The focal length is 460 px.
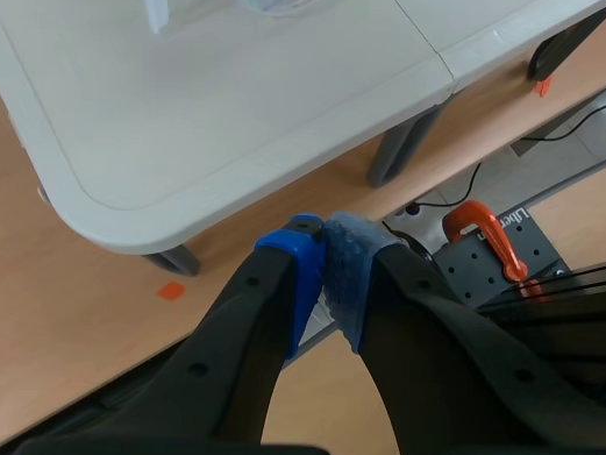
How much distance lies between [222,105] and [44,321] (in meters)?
0.344

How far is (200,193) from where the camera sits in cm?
28.8

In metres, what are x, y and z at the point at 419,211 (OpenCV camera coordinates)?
(0.310, -0.044, 1.240)

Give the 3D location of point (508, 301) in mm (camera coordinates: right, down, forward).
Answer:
(181, 66, 411)

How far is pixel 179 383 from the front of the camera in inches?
2.63

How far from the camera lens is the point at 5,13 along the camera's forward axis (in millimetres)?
310

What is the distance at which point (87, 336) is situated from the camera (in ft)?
1.582

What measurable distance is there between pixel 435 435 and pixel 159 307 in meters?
0.448

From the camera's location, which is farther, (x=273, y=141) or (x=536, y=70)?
(x=536, y=70)

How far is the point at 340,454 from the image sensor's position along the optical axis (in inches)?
17.67

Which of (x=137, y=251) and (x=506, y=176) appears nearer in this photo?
(x=137, y=251)

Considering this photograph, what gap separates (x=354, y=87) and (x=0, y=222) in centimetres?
43.9

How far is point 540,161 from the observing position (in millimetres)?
1342

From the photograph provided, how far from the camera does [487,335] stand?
0.077 metres

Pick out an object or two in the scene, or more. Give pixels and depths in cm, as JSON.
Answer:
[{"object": "black perforated board", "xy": [458, 279], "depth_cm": 48.2}, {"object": "orange clamp", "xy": [501, 243], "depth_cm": 47.7}, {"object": "grey table leg", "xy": [400, 148], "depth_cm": 43.0}]

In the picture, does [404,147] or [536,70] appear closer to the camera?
[404,147]

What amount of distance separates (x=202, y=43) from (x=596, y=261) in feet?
1.504

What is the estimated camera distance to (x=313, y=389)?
0.458m
